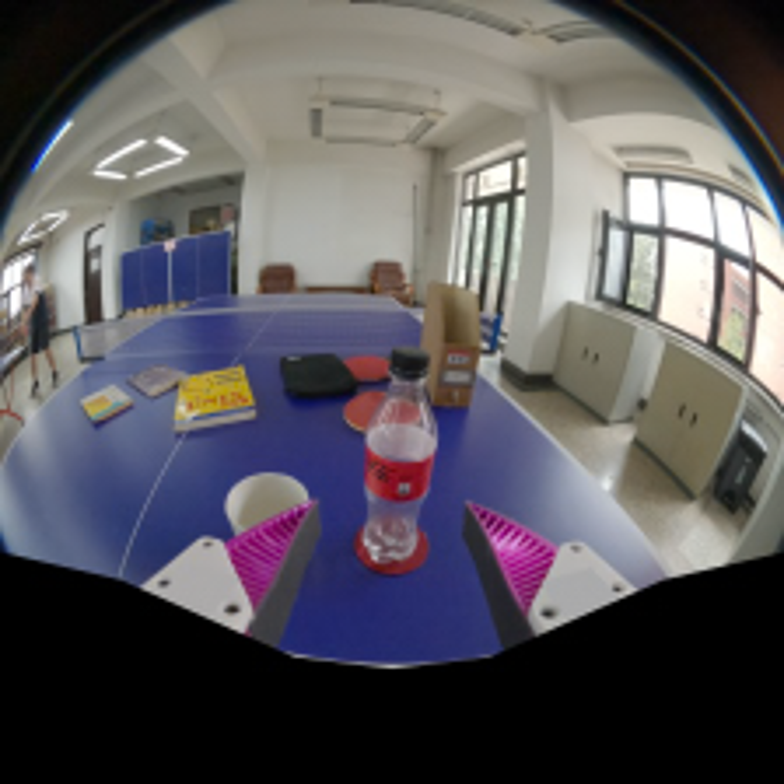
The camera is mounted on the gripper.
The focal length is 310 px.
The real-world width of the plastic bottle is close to 54 mm.
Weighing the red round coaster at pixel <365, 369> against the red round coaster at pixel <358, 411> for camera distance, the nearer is the red round coaster at pixel <358, 411>.
